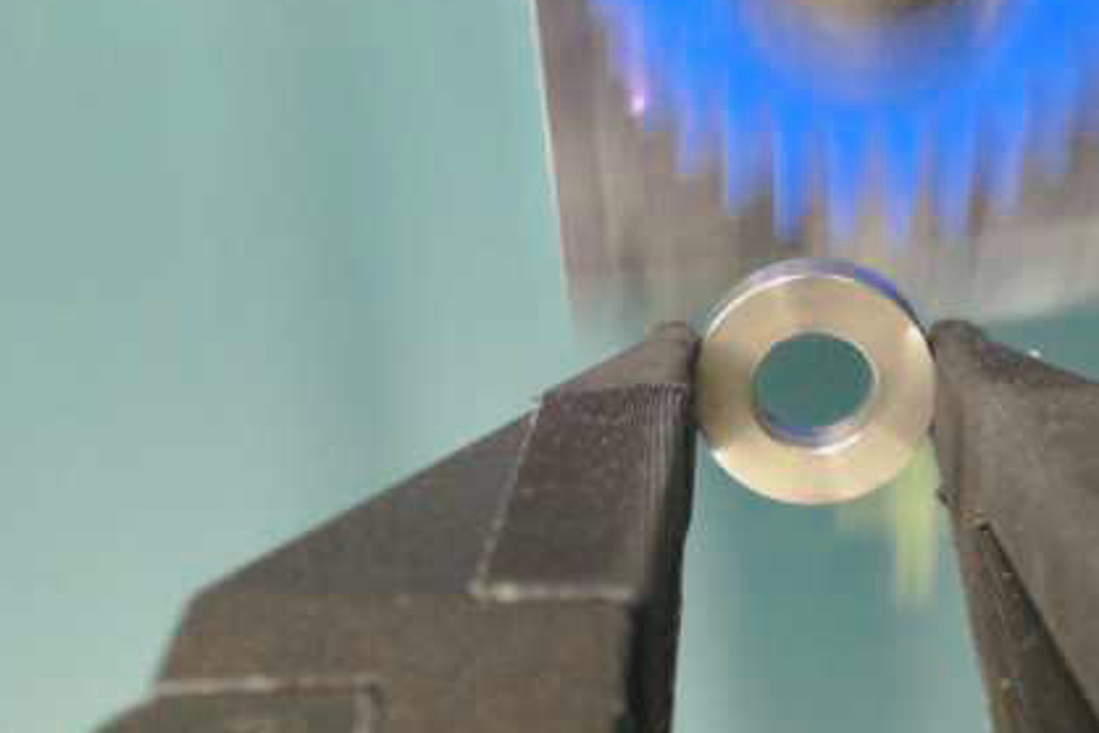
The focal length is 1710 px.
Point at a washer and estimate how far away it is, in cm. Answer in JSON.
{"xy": [795, 298], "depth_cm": 16.0}
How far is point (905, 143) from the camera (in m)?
0.193
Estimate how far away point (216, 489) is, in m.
0.274
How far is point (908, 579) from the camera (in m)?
0.272
